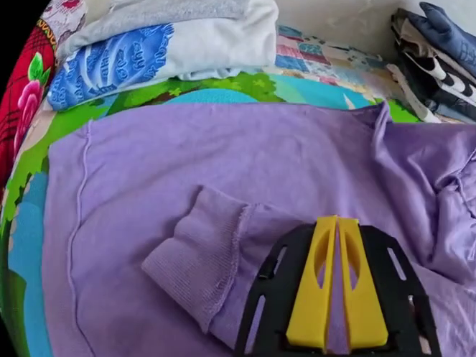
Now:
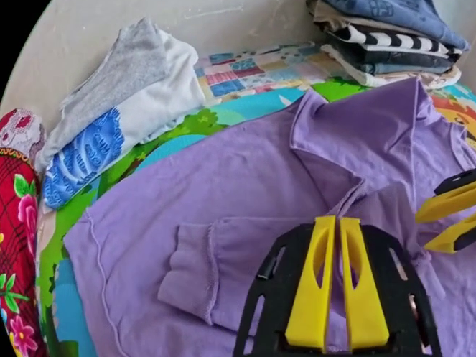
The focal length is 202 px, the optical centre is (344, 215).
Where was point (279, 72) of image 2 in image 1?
[345, 72]
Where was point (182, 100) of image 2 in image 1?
[249, 52]
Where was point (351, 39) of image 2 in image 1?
[432, 71]
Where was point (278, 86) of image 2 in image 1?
[342, 84]
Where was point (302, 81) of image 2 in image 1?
[366, 90]
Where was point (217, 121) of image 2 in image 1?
[275, 92]
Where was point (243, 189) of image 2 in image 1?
[291, 180]
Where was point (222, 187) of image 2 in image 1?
[266, 166]
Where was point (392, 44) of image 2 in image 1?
[464, 92]
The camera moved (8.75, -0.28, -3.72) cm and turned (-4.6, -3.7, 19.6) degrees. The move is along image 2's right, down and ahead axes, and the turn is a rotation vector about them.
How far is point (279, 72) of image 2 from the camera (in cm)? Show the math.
Same point in image 1: (345, 72)
Lens distortion: too large to triangulate
Estimated depth ~ 52.1 cm
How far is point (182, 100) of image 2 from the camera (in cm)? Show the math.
Same point in image 1: (249, 52)
Lens distortion: too large to triangulate
Estimated depth ~ 27.3 cm
